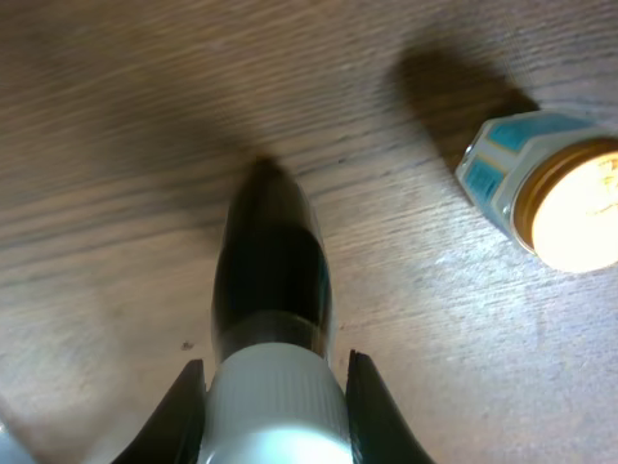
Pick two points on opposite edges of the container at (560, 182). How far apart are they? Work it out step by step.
True size: about 4.0 cm
Opposite edges: (525, 247), (602, 128)
Apparent size = sqrt((602 - 525)^2 + (247 - 128)^2) = 142 px
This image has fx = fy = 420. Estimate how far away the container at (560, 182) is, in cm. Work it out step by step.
Distance from the camera = focal length * true size / apparent size = 420 * 4.0 / 142 = 11.8 cm
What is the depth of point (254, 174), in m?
0.169
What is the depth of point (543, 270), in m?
0.187
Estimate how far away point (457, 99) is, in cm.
15.4
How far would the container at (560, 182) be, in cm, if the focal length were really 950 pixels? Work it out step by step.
Distance from the camera = focal length * true size / apparent size = 950 * 4.0 / 142 = 26.8 cm
